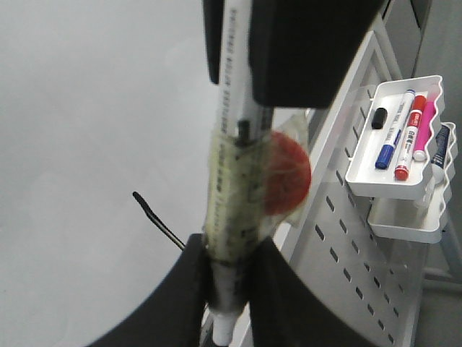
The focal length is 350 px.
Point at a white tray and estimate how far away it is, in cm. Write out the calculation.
Pixel: (368, 181)
Edges: (363, 129), (435, 142)
Size in pixels = √((435 − 363)² + (142 − 129)²) = 73 px
Real size ≈ 9.3 cm
Distance = focal length × real size / size in pixels = 350 × 9.3 / 73 = 44.6 cm
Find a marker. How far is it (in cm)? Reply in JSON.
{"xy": [387, 151], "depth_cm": 45.9}
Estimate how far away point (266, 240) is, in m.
0.108
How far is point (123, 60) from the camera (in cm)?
21.6
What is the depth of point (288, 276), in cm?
8.8
